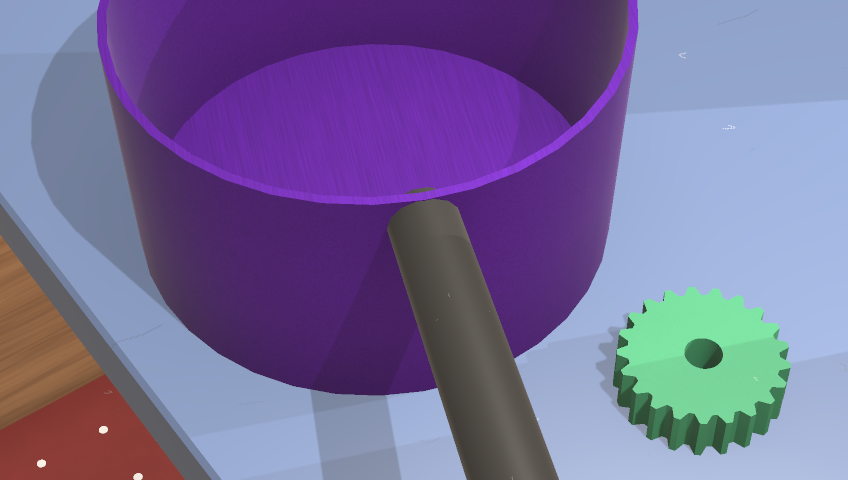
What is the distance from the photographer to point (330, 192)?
2.169ft

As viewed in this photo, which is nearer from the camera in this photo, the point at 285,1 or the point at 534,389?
the point at 534,389

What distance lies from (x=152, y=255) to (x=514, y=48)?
160 mm

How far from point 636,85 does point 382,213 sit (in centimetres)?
19.4

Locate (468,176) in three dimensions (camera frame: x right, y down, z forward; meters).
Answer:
(0.016, -0.023, 0.666)

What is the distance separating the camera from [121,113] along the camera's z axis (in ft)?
1.869

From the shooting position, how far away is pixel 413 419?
602 mm

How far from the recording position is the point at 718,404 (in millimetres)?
584

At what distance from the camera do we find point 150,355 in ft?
2.031

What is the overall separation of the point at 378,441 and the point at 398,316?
46 millimetres

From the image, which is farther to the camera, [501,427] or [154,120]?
[154,120]

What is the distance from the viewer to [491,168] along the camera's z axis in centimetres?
66.8

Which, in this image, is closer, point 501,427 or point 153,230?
point 501,427

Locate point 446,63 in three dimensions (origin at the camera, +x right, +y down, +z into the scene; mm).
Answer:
(8, -66, 704)

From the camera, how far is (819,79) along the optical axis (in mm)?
703

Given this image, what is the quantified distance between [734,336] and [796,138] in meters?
0.112

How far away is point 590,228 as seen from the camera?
0.605m
